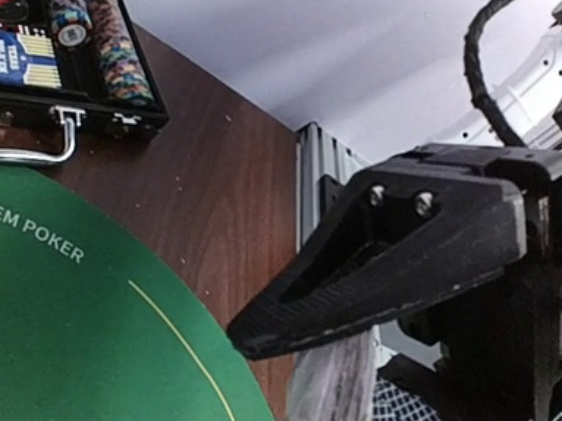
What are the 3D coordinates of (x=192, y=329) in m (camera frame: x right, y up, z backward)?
(-0.065, -0.087, -0.352)

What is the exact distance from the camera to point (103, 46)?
42.3cm

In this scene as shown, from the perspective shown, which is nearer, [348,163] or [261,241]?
[261,241]

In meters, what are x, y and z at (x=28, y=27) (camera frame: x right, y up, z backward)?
(-0.228, 0.163, -0.385)

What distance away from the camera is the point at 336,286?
0.119 meters

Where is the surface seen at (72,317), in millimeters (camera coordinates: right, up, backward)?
(-133, -68, -292)

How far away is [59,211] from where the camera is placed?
331 mm

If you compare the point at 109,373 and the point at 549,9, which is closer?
the point at 109,373

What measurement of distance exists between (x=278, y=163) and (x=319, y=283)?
0.446 m

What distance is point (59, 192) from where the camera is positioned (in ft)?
1.117

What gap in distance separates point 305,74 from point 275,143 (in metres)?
0.123

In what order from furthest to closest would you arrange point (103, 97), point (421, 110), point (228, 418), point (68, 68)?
point (421, 110), point (68, 68), point (103, 97), point (228, 418)

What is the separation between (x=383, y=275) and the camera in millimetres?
115

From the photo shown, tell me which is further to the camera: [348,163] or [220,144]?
[348,163]

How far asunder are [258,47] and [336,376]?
0.577 meters

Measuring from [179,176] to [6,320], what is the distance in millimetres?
222

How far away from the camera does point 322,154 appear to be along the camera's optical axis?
66.8 centimetres

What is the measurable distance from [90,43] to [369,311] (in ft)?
1.382

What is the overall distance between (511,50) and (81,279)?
0.626 m

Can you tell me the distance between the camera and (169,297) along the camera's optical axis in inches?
13.97

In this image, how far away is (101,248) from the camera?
0.340 meters

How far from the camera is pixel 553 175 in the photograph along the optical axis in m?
0.123

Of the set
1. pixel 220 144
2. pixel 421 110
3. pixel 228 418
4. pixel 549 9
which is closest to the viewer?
pixel 228 418
